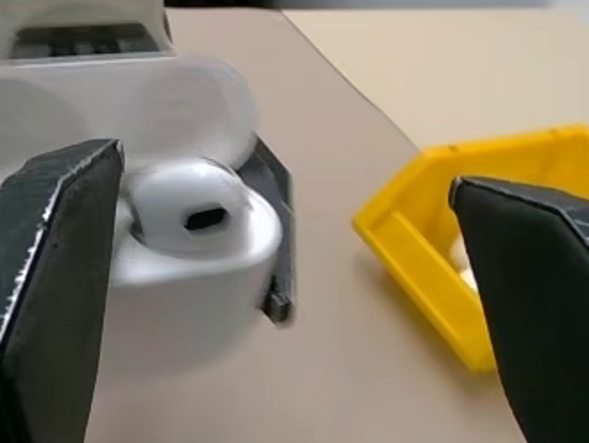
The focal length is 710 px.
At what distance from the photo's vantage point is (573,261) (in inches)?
2.95

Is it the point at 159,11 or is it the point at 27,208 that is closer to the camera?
the point at 27,208

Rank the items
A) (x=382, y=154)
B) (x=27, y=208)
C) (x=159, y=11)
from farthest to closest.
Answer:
(x=382, y=154)
(x=159, y=11)
(x=27, y=208)

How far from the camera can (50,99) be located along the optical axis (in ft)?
0.473

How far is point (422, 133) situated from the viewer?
561 millimetres

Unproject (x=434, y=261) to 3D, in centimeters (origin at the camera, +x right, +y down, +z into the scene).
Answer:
(7.1, 2.0, 37.4)

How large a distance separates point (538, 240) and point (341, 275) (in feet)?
1.075

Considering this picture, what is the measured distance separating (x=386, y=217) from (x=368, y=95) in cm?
22.5

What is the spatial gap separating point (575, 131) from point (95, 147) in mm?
427

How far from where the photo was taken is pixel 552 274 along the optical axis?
0.079m

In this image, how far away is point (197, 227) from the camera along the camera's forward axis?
139mm

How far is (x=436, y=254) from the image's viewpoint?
1.238 ft

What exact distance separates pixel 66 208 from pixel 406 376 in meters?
0.309

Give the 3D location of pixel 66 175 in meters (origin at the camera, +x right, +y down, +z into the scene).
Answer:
(-0.025, -0.005, 0.076)

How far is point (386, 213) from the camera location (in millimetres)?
403

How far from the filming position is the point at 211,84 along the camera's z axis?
0.156 meters

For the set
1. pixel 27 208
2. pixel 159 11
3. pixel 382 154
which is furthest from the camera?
pixel 382 154

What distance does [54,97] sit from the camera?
5.70 inches

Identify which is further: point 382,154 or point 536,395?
point 382,154

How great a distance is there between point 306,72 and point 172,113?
0.483m

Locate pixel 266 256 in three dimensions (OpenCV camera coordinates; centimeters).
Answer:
(-0.6, 0.7, 14.2)

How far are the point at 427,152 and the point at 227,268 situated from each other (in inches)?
11.66
